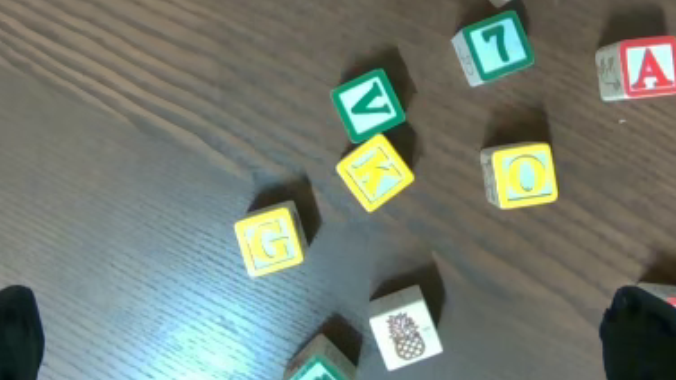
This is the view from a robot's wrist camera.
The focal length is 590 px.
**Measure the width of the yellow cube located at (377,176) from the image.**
roughly 3 cm

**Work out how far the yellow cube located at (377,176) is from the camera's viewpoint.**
roughly 30 cm

